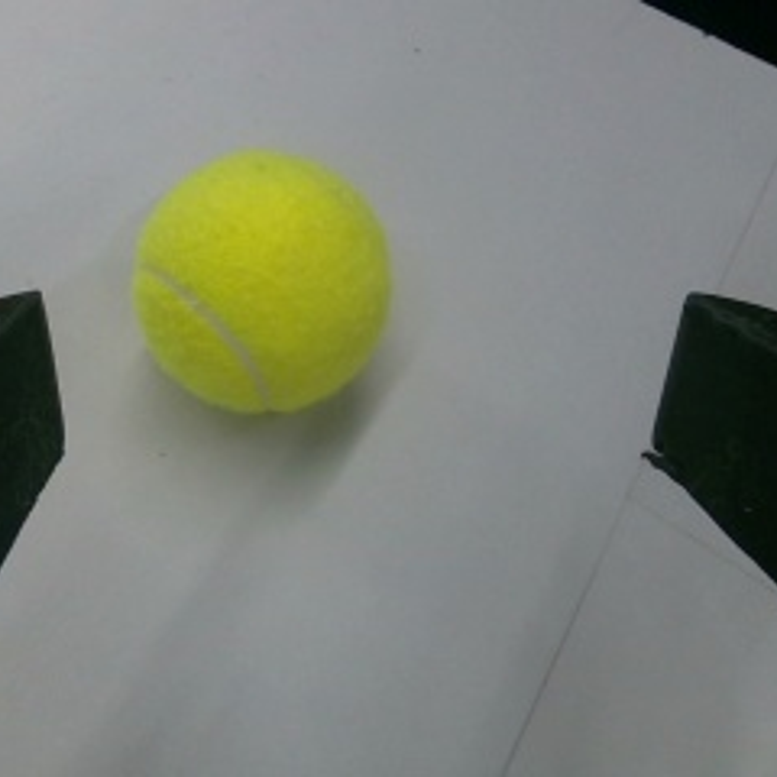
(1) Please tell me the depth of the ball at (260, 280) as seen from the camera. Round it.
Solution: Around 0.15 m.
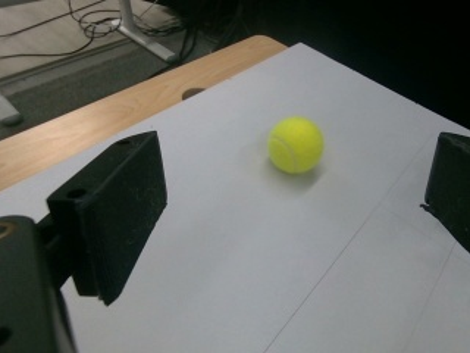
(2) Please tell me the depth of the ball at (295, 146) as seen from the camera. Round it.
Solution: Around 0.35 m.
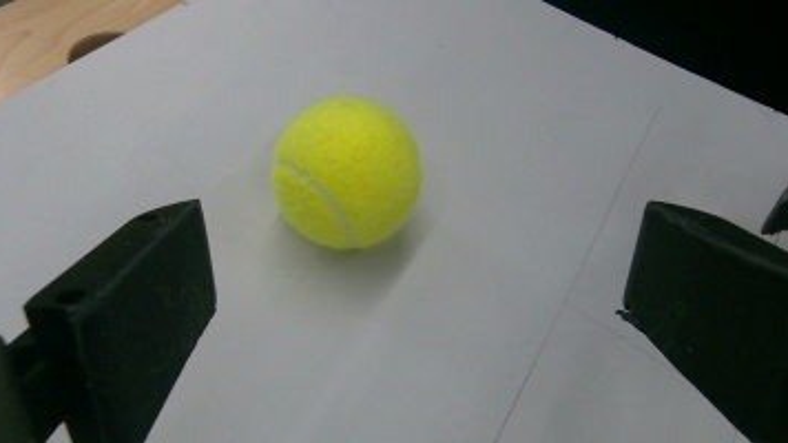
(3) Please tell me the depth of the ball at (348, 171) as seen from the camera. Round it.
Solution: Around 0.19 m.
